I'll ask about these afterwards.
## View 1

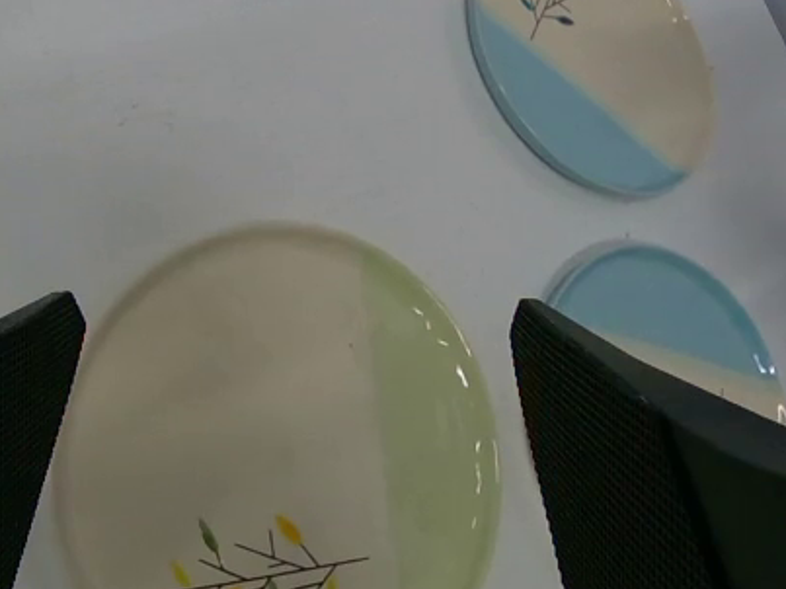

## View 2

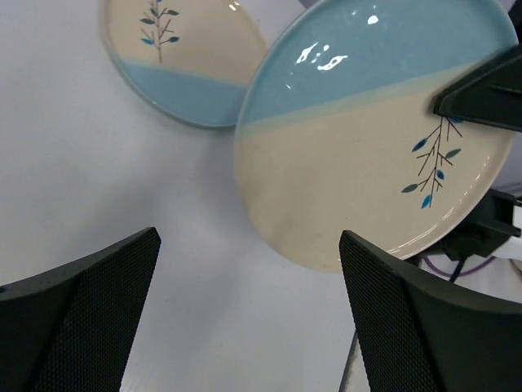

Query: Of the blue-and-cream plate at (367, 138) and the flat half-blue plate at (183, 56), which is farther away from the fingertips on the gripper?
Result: The flat half-blue plate.
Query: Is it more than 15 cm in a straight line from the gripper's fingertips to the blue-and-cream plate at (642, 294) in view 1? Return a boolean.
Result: True
